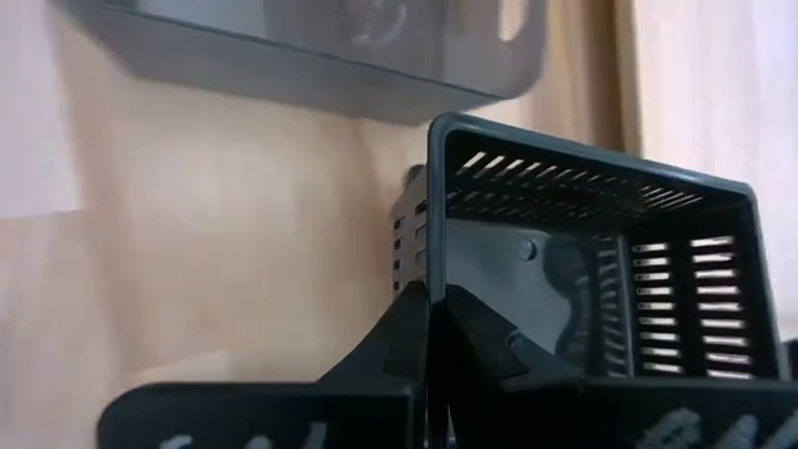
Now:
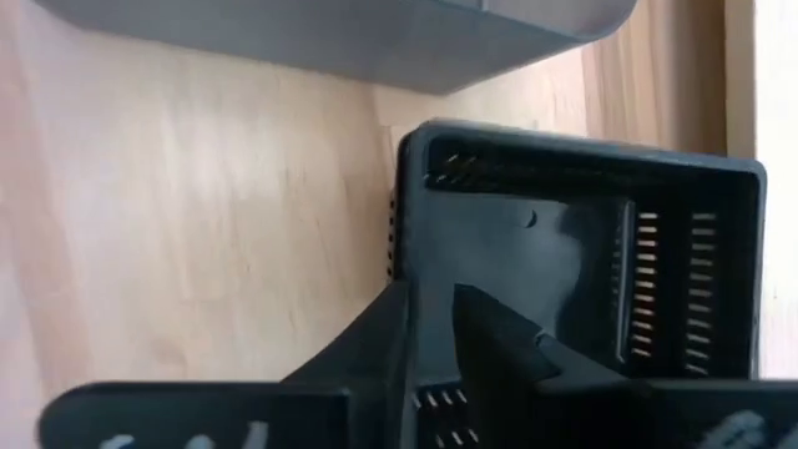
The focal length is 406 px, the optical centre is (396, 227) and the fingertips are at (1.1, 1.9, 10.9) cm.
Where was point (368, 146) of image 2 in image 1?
[359, 168]
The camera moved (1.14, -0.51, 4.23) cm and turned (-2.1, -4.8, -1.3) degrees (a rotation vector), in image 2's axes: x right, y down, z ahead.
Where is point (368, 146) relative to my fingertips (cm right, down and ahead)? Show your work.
Same point in image 1: (359, 168)
Lens distortion: small
With the camera's turn undone = (359, 168) rotated by (2.1, 4.8, 1.3) degrees = (395, 153)
Parallax in x = 395 − 368 = 27 px
Pixels from centre = 395 − 396 = -1 px
Depth = (focal length × move right − pixels from centre × move ahead) ÷ parallax = (406 × 1.14 − (-1) × 4.23) ÷ 27 = (462.84 − (-4.23)) ÷ 27 = 467.07 ÷ 27 = 17.3 cm
Right of the camera = (x − centre x) × depth ÷ focal length = (368 − 396) × 17.3 ÷ 406 = -1.2 cm
Down from the camera = (y − centre y) × depth ÷ focal length = (146 − 227) × 17.3 ÷ 406 = -3.5 cm
Offset = (right, down, depth) − fingertips = (-1.2, -3.5, 17.3) − (1.1, 1.9, 10.9) = (-2.3, -5.4, 6.4) cm
If I closed now, would that point be between the fingertips? no
